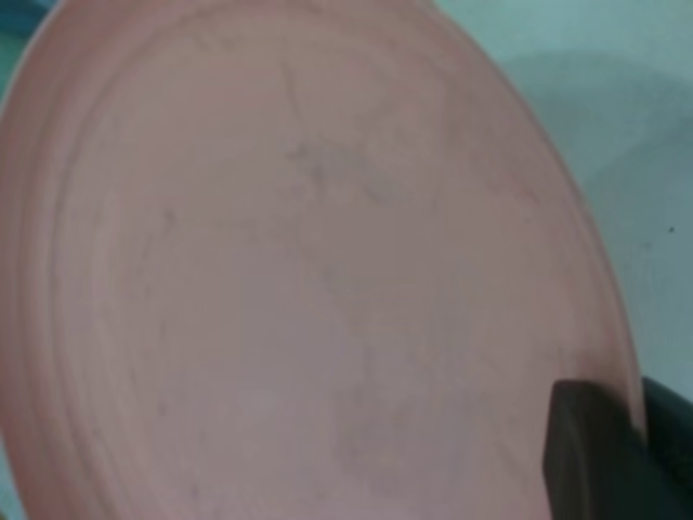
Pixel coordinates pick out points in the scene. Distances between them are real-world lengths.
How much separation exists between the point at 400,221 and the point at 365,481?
0.06 metres

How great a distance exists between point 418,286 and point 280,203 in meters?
0.04

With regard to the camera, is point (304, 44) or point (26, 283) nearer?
point (304, 44)

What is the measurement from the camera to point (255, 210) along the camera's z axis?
167 millimetres

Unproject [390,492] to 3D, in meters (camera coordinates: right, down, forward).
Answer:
(0.012, 0.053, 0.156)

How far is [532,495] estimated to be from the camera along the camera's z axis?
0.442 feet

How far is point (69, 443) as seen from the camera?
0.21 metres

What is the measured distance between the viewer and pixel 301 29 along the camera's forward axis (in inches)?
6.01

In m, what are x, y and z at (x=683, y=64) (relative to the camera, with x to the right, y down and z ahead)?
(0.106, -0.062, 0.205)

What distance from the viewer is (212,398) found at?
7.12 inches

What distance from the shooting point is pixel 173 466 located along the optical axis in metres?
0.19

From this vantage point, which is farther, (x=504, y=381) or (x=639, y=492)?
(x=504, y=381)

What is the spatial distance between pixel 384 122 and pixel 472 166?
0.074 feet

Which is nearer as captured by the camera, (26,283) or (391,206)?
(391,206)

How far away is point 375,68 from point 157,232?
7.9 cm

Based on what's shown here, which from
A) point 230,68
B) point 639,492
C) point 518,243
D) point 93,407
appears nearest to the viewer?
point 639,492

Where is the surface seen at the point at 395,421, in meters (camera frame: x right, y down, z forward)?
(0.013, 0.036, 0.153)

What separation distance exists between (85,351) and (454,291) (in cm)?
12.1

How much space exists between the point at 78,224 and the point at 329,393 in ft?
0.31

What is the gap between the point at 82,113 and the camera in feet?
0.62

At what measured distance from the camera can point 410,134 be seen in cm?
14.3

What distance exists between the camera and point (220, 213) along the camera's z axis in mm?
173

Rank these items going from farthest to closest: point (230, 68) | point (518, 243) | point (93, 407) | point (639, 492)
1. point (93, 407)
2. point (230, 68)
3. point (518, 243)
4. point (639, 492)
